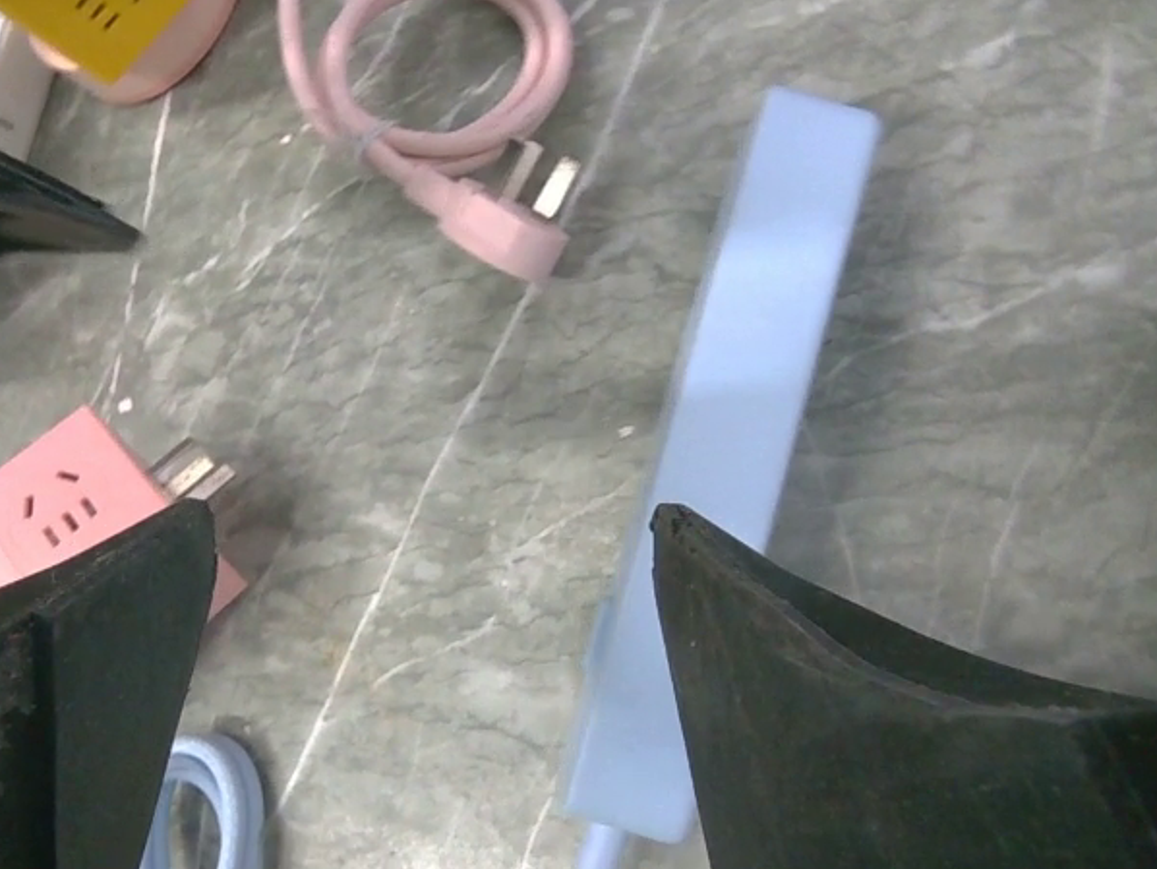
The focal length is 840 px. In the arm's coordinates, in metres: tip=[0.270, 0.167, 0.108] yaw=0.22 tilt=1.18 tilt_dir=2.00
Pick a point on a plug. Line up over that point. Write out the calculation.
Plug: pixel (500, 225)
Going straight down, the gripper lands at: (605, 563)
Error right in the picture ~ -0.014 m
Error up in the picture ~ 0.089 m
Picture right, in the arm's axes = (cos(yaw), sin(yaw)) = (cos(0.22), sin(0.22)) = (0.976, 0.218)
Picture up, in the arm's axes = (-sin(yaw), cos(yaw)) = (-0.218, 0.976)
Move = error right * picture right + error up * picture up = -0.014 * (0.976, 0.218) + 0.089 * (-0.218, 0.976) = (-0.033, 0.084) m
Target = tip + move = (0.270, 0.167) + (-0.033, 0.084) = (0.237, 0.251) m
Length of the move = sqrt((-0.033)**2 + 0.084**2) = 0.090 m
Lined up to begin with (within 0.02 m)? 0.090 >= 0.02, so no
